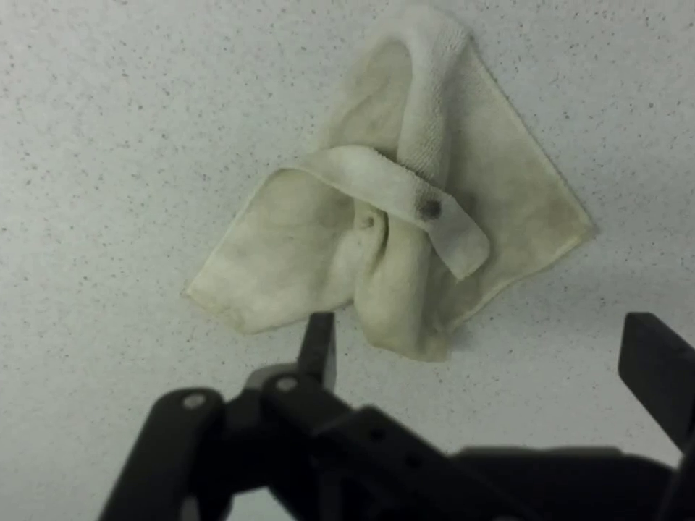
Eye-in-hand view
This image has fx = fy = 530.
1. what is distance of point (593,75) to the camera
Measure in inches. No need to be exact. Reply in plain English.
The depth is 12 inches.
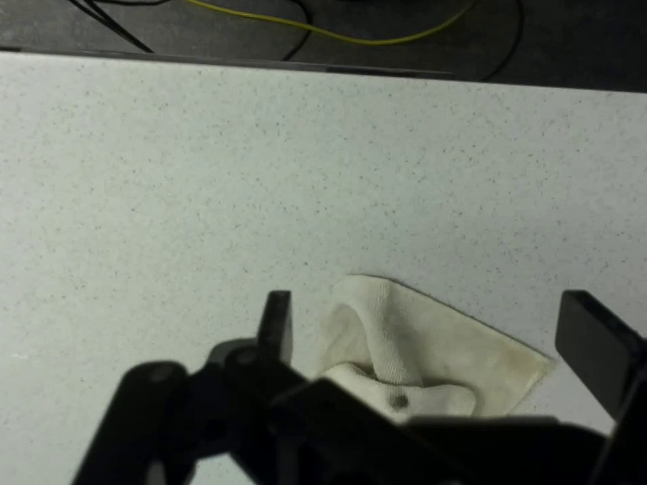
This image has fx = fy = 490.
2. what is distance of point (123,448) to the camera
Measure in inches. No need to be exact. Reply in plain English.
The depth is 3 inches.
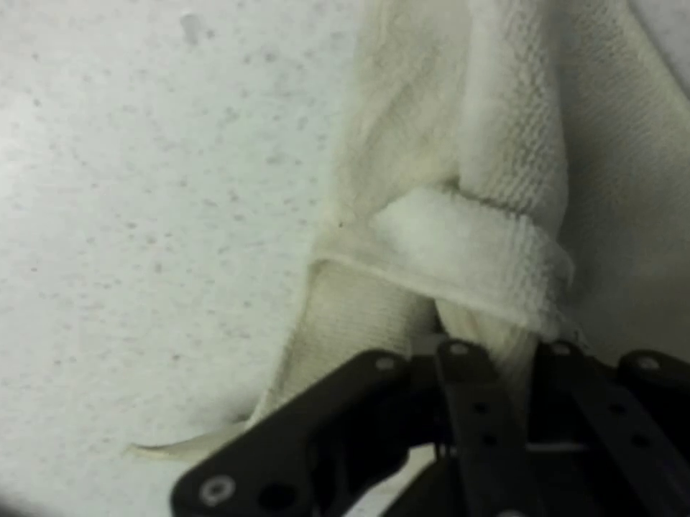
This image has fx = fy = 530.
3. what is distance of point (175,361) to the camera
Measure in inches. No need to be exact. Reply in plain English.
The depth is 8 inches.
